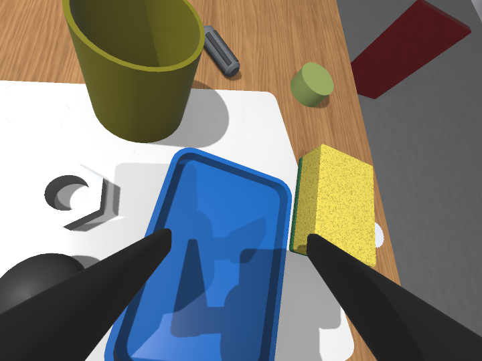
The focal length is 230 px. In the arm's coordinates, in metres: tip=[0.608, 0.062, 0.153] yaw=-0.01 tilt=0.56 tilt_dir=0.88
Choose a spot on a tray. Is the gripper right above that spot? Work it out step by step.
Tray: at (211, 267)
Spot straight below the gripper: (211, 247)
Gap right in the picture ≈ 0.001 m
Gap up in the picture ≈ -0.015 m
Picture right, in the arm's axes = (cos(yaw), sin(yaw)) = (cos(-0.01), sin(-0.01)) = (1.000, -0.010)
Picture up, in the arm's axes = (-sin(yaw), cos(yaw)) = (0.010, 1.000)
Move = gap right · picture right + gap up · picture up = 0.001 · (1.000, -0.010) + (-0.015) · (0.010, 1.000) = (0.001, -0.015) m
New position = tip + move = (0.608, 0.062) + (0.001, -0.015) = (0.609, 0.047) m
Distance to move = √(0.001² + (-0.015)²) = 0.015 m
Lined up (within 0.02 m)? 0.015 < 0.02, so yes
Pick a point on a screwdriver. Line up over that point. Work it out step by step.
Screwdriver: at (220, 52)
Spot straight below the gripper: (211, 247)
Gap right in the picture ≈ -0.009 m (measured parallel to the ground, though from here the point appears right of the landing spot)
Gap up in the picture ≈ 0.197 m
Picture right, in the arm's axes = (cos(yaw), sin(yaw)) = (cos(-0.01), sin(-0.01)) = (1.000, -0.010)
Picture up, in the arm's axes = (-sin(yaw), cos(yaw)) = (0.010, 1.000)
Move = gap right · picture right + gap up · picture up = -0.009 · (1.000, -0.010) + 0.197 · (0.010, 1.000) = (-0.007, 0.197) m
New position = tip + move = (0.608, 0.062) + (-0.007, 0.197) = (0.601, 0.259) m
Distance to move = √((-0.007)² + 0.197²) = 0.197 m
Lined up already (within 0.02 m)? 0.197 ≥ 0.02, so no
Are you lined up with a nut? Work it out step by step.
Nut: at (59, 180)
Spot straight below the gripper: (211, 247)
Gap right in the picture ≈ -0.112 m
Gap up in the picture ≈ 0.037 m
Picture right, in the arm's axes = (cos(yaw), sin(yaw)) = (cos(-0.01), sin(-0.01)) = (1.000, -0.010)
Picture up, in the arm's axes = (-sin(yaw), cos(yaw)) = (0.010, 1.000)
Move = gap right · picture right + gap up · picture up = -0.112 · (1.000, -0.010) + 0.037 · (0.010, 1.000) = (-0.112, 0.038) m
New position = tip + move = (0.608, 0.062) + (-0.112, 0.038) = (0.496, 0.100) m
Distance to move = √((-0.112)² + 0.038²) = 0.118 m
Lined up (within 0.02 m)? 0.118 ≥ 0.02, so no
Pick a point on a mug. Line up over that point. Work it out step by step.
Mug: at (140, 41)
Spot straight below the gripper: (211, 247)
Gap right in the picture ≈ -0.081 m
Gap up in the picture ≈ 0.154 m
Picture right, in the arm's axes = (cos(yaw), sin(yaw)) = (cos(-0.01), sin(-0.01)) = (1.000, -0.010)
Picture up, in the arm's axes = (-sin(yaw), cos(yaw)) = (0.010, 1.000)
Move = gap right · picture right + gap up · picture up = -0.081 · (1.000, -0.010) + 0.154 · (0.010, 1.000) = (-0.079, 0.155) m
New position = tip + move = (0.608, 0.062) + (-0.079, 0.155) = (0.529, 0.217) m
Distance to move = √((-0.079)² + 0.155²) = 0.174 m
Lined up already (within 0.02 m)? 0.174 ≥ 0.02, so no
